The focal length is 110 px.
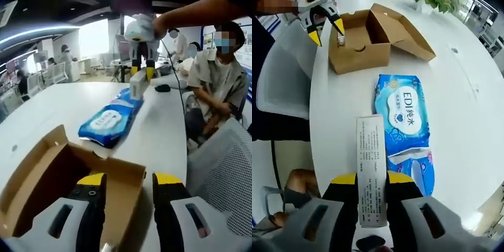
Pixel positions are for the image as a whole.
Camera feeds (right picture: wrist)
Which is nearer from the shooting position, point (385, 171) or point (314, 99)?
point (385, 171)

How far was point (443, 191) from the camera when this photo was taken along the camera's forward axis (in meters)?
0.232

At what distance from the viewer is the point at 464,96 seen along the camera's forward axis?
28.4cm

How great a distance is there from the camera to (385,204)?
8.5 centimetres

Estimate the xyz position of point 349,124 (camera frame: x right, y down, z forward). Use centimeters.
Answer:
(-7.0, -0.4, 26.5)

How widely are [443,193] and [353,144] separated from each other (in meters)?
0.290

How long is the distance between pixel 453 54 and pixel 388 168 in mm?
510

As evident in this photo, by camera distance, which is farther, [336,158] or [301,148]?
[301,148]

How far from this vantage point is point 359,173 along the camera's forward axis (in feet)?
0.318

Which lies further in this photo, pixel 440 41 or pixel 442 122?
pixel 440 41

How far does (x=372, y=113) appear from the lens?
0.269 m

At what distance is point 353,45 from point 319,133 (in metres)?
0.327

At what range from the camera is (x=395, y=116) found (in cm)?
23.4

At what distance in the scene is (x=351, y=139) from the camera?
0.847 ft

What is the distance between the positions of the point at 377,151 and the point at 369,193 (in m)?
0.042

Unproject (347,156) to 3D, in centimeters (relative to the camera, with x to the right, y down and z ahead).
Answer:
(-7.3, 7.3, 25.1)

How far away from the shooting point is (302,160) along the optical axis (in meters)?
0.865
